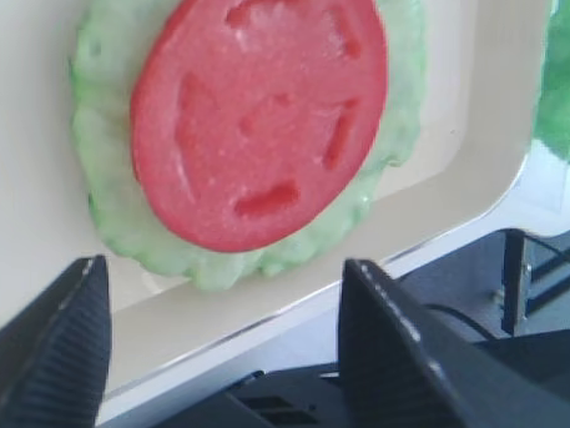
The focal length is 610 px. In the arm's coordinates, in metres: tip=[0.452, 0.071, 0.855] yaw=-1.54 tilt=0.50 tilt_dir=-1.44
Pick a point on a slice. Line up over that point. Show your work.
Slice: at (261, 94)
Going straight down, the gripper lands at: (130, 191)
Offset right in the picture ≈ 0.036 m
Offset up in the picture ≈ 0.024 m
Picture right, in the arm's axes = (cos(yaw), sin(yaw)) = (cos(-1.54), sin(-1.54)) = (0.031, -1.000)
Picture up, in the arm's axes = (-sin(yaw), cos(yaw)) = (1.000, 0.031)
Move = offset right × picture right + offset up × picture up = 0.036 × (0.031, -1.000) + 0.024 × (1.000, 0.031) = (0.025, -0.035) m
Target = tip + move = (0.452, 0.071) + (0.025, -0.035) = (0.477, 0.036) m
Distance to move = √(0.025² + (-0.035)²) = 0.043 m
Lined up before the move (within 0.02 m)? 0.043 ≥ 0.02, so no
